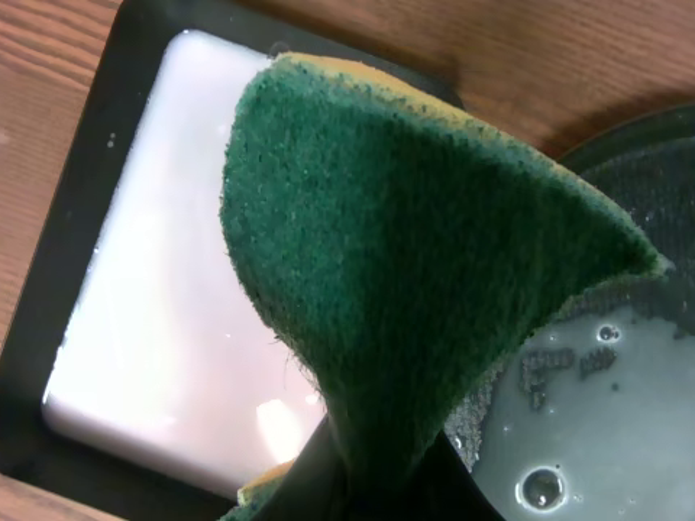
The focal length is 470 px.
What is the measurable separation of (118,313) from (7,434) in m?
0.083

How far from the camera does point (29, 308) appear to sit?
255mm

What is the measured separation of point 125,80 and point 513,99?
0.215m

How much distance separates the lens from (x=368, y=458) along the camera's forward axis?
2.76 inches

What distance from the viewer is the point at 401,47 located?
0.891 feet

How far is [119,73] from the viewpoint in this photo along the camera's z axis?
0.826 feet

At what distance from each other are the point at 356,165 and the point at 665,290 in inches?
10.51

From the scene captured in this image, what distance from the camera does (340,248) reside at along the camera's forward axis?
69mm

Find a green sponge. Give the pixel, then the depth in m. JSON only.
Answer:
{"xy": [404, 248], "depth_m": 0.067}

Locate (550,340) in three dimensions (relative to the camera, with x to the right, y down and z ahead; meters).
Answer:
(0.119, 0.047, 0.267)

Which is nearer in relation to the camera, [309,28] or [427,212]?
[427,212]

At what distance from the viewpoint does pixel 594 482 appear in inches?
10.53

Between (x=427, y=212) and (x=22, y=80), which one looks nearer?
(x=427, y=212)

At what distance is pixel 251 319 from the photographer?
28.1 centimetres

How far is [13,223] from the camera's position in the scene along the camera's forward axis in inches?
11.52

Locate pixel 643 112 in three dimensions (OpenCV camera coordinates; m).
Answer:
(0.173, -0.087, 0.261)

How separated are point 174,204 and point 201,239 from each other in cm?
2.6

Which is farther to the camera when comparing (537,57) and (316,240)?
(537,57)
